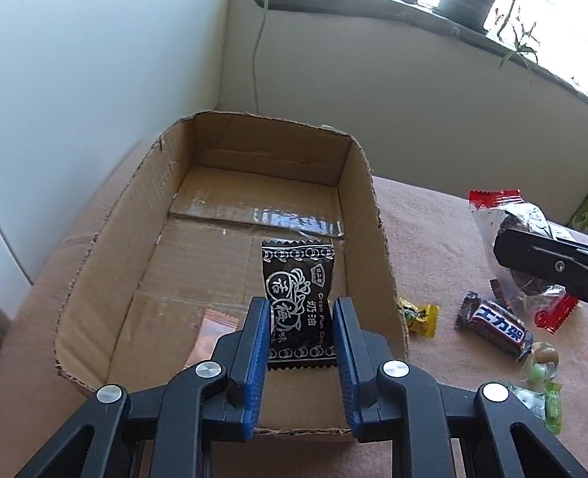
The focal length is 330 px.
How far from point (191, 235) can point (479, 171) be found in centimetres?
79.0

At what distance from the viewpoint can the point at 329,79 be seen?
64.9 centimetres

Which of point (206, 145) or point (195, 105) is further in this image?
point (195, 105)

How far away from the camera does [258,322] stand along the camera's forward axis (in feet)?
0.337

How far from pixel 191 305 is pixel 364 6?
64.2 cm

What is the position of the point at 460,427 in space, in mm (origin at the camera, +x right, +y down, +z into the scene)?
(39, 46, 62)

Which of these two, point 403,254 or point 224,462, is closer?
point 224,462

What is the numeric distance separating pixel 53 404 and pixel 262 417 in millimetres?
134

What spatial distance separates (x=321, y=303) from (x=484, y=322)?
187mm

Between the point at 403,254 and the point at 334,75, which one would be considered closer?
the point at 403,254

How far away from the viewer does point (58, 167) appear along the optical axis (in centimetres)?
22.1

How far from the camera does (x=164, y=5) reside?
1.015 feet

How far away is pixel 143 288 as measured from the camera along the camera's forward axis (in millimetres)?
219

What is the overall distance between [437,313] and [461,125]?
0.615m

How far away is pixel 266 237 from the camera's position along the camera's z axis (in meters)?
0.274

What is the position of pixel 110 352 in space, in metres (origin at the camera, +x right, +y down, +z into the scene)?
(-0.115, 0.072, 0.175)

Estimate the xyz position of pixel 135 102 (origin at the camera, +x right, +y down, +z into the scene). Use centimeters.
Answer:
(-18.7, -15.7, 33.2)

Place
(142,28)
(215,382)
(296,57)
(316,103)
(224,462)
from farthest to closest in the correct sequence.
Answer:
(316,103)
(296,57)
(142,28)
(224,462)
(215,382)

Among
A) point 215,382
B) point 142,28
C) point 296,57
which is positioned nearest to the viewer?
point 215,382

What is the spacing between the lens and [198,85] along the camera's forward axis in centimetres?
53.9

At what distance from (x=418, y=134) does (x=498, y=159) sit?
0.249 metres

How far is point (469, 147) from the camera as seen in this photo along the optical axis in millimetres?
726

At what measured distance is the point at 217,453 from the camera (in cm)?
15.5
